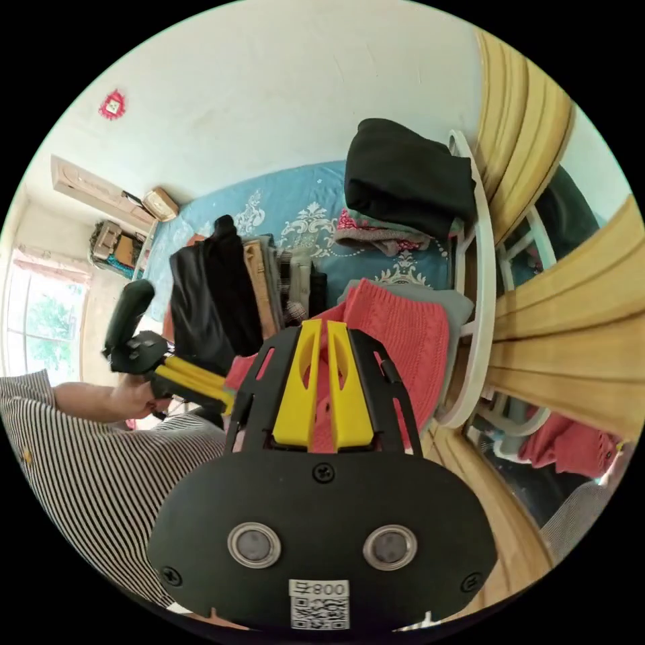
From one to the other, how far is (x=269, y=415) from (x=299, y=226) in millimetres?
854

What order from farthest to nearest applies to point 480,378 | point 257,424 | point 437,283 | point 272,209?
point 272,209, point 437,283, point 480,378, point 257,424

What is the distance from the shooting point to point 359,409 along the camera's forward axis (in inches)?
2.72

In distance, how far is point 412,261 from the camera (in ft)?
1.936

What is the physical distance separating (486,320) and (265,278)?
1.535 ft

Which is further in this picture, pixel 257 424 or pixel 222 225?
pixel 222 225

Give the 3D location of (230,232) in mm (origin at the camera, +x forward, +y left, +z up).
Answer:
(320, 190, 189)

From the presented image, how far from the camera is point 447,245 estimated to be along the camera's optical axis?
561 millimetres

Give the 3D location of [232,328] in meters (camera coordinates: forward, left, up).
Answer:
(0.349, 0.185, -0.003)

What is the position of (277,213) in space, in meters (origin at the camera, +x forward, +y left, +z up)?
(0.822, 0.242, 0.561)

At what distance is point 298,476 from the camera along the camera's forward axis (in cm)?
4.3

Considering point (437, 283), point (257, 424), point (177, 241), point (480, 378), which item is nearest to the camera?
point (257, 424)

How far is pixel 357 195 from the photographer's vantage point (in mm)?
373

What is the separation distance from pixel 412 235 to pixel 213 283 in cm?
54.8

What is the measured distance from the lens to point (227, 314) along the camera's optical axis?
340mm

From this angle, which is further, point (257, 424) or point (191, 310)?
point (191, 310)

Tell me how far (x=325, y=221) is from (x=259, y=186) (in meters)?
0.586

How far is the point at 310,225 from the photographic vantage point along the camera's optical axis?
0.746 meters

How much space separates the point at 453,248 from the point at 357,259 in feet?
1.187

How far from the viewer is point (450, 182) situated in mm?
288

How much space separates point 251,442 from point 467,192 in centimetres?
53.8

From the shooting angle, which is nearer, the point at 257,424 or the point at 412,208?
the point at 257,424

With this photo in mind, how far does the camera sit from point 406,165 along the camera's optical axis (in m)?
0.301
